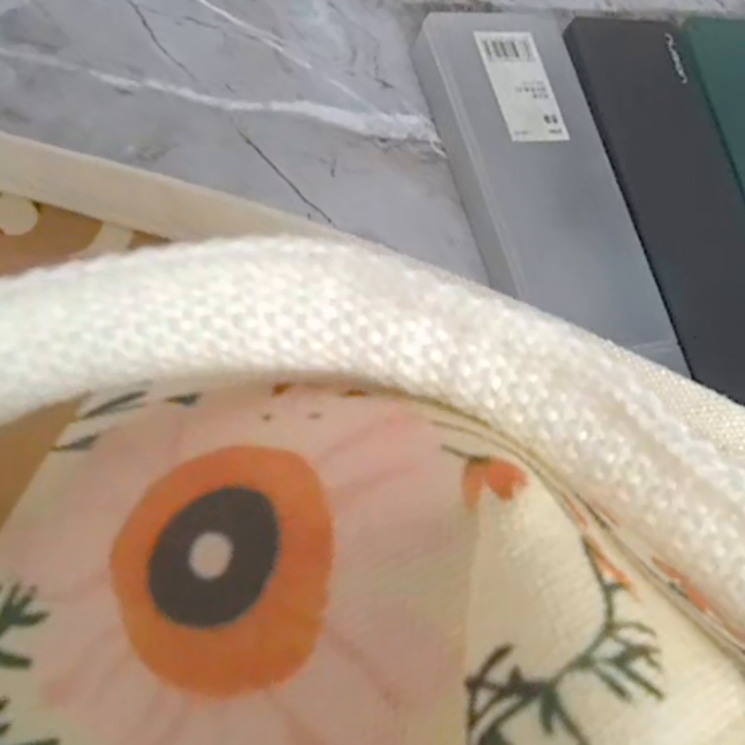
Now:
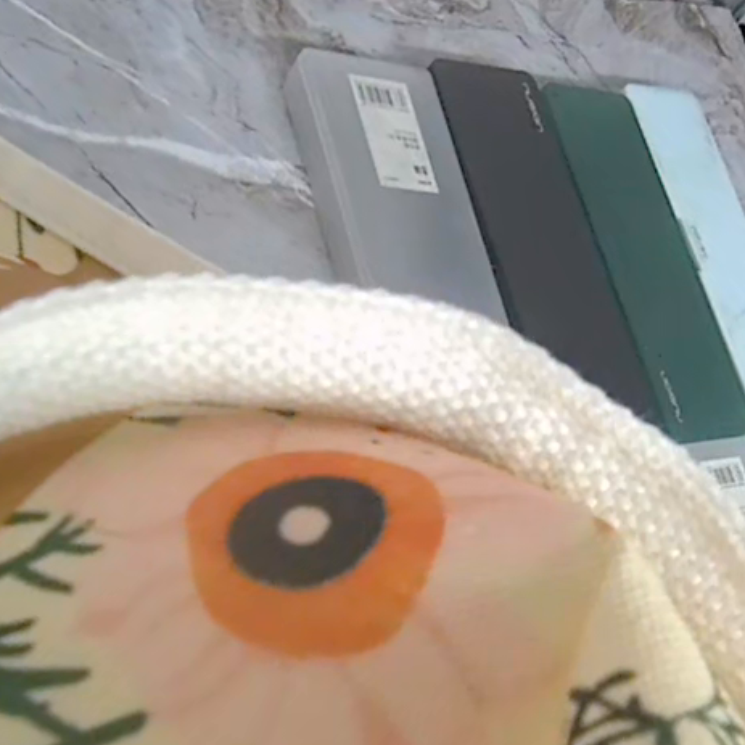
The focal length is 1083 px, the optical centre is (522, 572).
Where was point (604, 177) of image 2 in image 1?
out of view
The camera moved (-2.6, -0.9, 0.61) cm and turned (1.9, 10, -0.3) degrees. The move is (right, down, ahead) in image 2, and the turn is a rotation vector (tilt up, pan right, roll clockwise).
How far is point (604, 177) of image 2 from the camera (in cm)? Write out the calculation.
Match in image 1: out of view, so can't triangulate
Depth ≈ 57.3 cm
